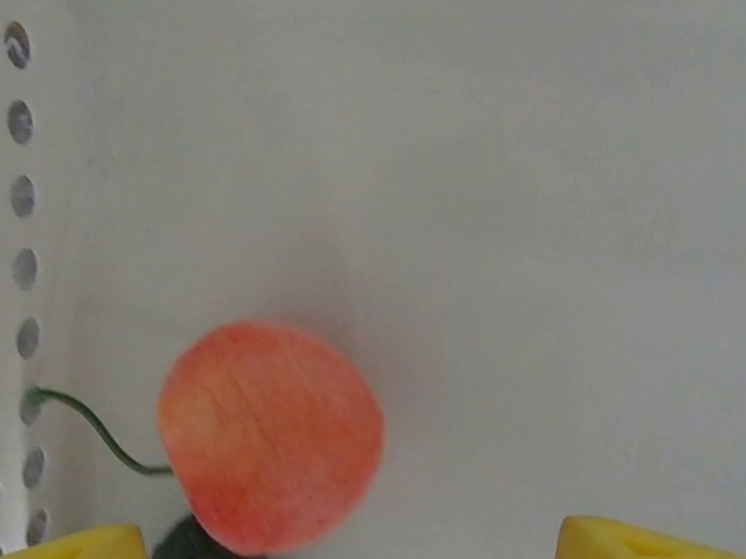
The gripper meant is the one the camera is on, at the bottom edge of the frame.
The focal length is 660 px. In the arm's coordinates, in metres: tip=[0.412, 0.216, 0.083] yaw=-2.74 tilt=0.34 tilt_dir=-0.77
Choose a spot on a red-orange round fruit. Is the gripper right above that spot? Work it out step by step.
Red-orange round fruit: pixel (270, 420)
Going straight down, the gripper lands at: (373, 474)
Error right in the image ≈ -0.018 m
Error up in the image ≈ 0.012 m
Image right, in the arm's axes = (cos(yaw), sin(yaw)) = (cos(-2.74), sin(-2.74)) = (-0.920, -0.391)
Image up, in the arm's axes = (-sin(yaw), cos(yaw)) = (0.391, -0.920)
Move = error right × image right + error up × image up = -0.018 × (-0.920, -0.391) + 0.012 × (0.391, -0.920) = (0.021, -0.004) m
New position = tip + move = (0.412, 0.216) + (0.021, -0.004) = (0.433, 0.212) m
Length of the move = √(0.021² + (-0.004)²) = 0.021 m
Lined up (within 0.02 m)? 0.021 ≥ 0.02, so no
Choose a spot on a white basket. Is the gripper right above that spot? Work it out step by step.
White basket: pixel (546, 161)
Going straight down, the gripper lands at: (373, 474)
Error right in the image ≈ 0.034 m
Error up in the image ≈ 0.058 m
Image right, in the arm's axes = (cos(yaw), sin(yaw)) = (cos(-2.74), sin(-2.74)) = (-0.920, -0.391)
Image up, in the arm's axes = (-sin(yaw), cos(yaw)) = (0.391, -0.920)
Move = error right × image right + error up × image up = 0.034 × (-0.920, -0.391) + 0.058 × (0.391, -0.920) = (-0.009, -0.067) m
New position = tip + move = (0.412, 0.216) + (-0.009, -0.067) = (0.403, 0.149) m
Length of the move = √((-0.009)² + (-0.067)²) = 0.068 m
Lined up (within 0.02 m)? 0.068 ≥ 0.02, so no
